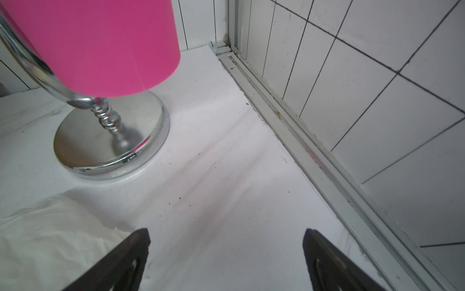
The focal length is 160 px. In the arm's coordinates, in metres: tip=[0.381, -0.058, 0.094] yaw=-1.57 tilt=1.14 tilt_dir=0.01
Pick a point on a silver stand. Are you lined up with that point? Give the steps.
Silver stand: pixel (111, 141)
Going straight down, the gripper lands at: (229, 257)
Gap right in the image ~ -0.155 m
Gap up in the image ~ 0.116 m
Image right, in the arm's axes = (cos(yaw), sin(yaw)) = (cos(-1.57), sin(-1.57)) = (0.001, -1.000)
Image up, in the arm's axes = (-sin(yaw), cos(yaw)) = (1.000, 0.001)
Move = gap right * image right + gap up * image up = -0.155 * (0.001, -1.000) + 0.116 * (1.000, 0.001) = (0.116, 0.155) m
Target = tip + move = (0.381, -0.058) + (0.116, 0.155) = (0.497, 0.097) m
Distance to move = sqrt(0.116**2 + 0.155**2) = 0.194 m
Lined up (within 0.02 m)? 0.194 >= 0.02, so no
